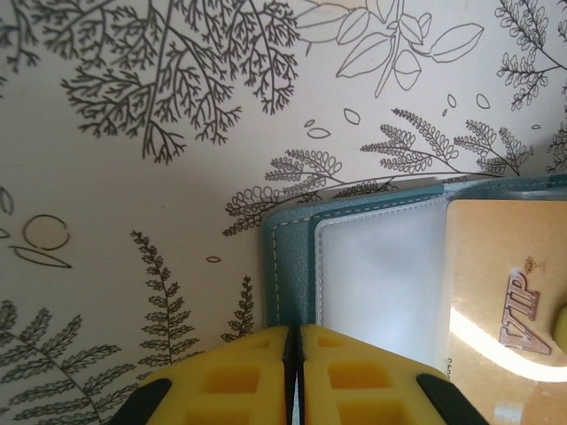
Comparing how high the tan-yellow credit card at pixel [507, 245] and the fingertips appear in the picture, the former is higher.
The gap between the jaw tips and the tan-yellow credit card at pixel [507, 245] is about 7.2 centimeters.
